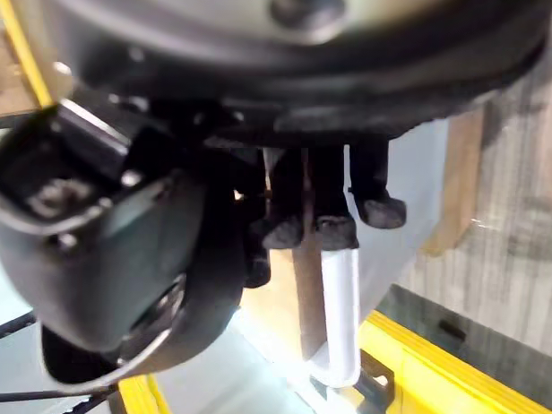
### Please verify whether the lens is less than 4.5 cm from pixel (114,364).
No.

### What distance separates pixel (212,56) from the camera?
4.6 cm.

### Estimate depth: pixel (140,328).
8.3 cm.

